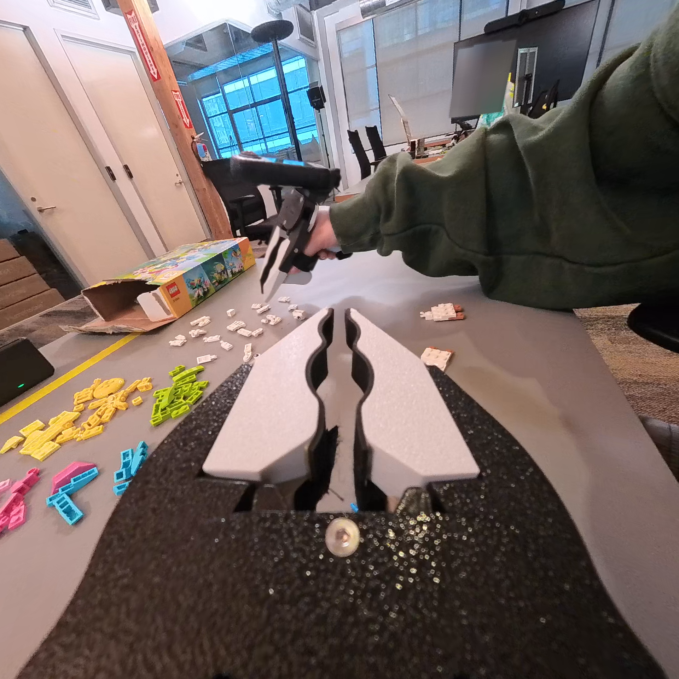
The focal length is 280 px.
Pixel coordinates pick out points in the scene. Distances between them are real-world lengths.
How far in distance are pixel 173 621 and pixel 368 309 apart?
360mm

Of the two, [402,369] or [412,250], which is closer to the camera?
[402,369]

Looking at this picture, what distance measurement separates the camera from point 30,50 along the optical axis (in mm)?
2834

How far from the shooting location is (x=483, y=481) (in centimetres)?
6.2

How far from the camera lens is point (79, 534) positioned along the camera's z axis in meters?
0.193

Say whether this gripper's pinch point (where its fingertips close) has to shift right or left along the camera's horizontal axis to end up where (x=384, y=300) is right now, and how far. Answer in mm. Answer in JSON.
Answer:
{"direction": "right", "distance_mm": 63}

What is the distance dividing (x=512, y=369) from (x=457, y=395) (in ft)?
0.663

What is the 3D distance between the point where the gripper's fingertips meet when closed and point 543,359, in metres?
0.209

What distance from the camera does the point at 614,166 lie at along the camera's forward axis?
23.1 cm

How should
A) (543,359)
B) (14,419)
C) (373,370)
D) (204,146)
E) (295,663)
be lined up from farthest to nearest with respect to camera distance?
(204,146)
(14,419)
(543,359)
(373,370)
(295,663)

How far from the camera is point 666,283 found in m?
0.255

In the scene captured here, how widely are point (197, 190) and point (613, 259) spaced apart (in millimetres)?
3887

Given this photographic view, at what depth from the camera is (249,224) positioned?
2617 millimetres

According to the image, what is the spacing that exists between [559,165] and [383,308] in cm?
21.8

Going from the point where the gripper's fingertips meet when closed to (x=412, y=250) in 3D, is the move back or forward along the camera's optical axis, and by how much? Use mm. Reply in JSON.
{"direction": "forward", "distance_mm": 203}

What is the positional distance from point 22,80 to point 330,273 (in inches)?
178.70

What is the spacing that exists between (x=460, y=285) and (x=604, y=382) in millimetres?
210

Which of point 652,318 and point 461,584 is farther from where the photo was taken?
point 652,318

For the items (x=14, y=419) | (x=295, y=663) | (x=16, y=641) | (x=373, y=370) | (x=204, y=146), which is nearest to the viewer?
(x=295, y=663)

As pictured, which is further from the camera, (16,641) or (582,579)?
(16,641)

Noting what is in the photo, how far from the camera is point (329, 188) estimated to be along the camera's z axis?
36.0 cm

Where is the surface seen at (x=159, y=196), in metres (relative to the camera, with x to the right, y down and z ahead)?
(-2.596, -2.065, 4.112)

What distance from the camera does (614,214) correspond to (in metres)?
0.245

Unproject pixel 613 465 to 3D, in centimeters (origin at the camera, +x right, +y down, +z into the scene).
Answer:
(16.4, 7.5, 17.0)

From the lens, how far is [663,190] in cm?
22.9

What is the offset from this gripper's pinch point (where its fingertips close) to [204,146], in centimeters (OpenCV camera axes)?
(-144.5, -205.1, 290.0)

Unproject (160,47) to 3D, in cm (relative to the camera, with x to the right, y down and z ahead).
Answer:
(-166.6, -270.9, 264.4)
